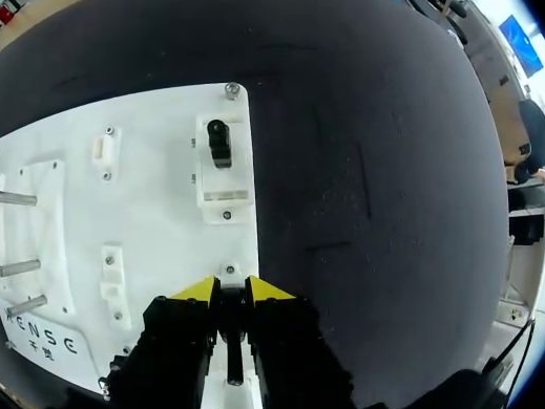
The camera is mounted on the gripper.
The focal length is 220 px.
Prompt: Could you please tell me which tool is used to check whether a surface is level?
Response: A spirit level

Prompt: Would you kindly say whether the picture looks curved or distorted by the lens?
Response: Curved, like a fisheye view

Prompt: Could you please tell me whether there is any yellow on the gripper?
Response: Yes, there is.

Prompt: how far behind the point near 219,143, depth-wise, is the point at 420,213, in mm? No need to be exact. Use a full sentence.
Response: The difference in camera distance, the point at 420,213 minus the point near 219,143, is 82 mm.

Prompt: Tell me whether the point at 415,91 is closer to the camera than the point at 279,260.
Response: no

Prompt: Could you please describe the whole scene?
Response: A wide-angle view looks down on a dark, rounded surface with a white panel on the left that carries several fittings, screws and metal pegs. A black gripper with yellow parts reaches in from the bottom edge. Part of a cluttered room is visible on the right.

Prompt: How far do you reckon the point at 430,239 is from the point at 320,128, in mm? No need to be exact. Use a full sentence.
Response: The real-world distance between the point at 430,239 and the point at 320,128 is approximately 142 mm.

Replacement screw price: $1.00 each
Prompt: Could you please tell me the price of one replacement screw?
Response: One replacement screw costs $1.00.

